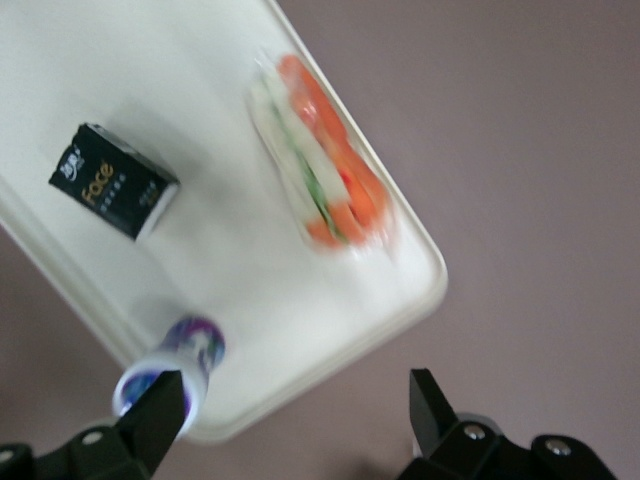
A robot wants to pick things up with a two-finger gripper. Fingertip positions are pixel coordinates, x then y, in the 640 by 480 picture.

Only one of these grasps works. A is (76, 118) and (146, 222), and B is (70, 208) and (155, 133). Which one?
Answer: B

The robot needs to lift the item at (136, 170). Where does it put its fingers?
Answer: [[84, 218], [148, 127]]

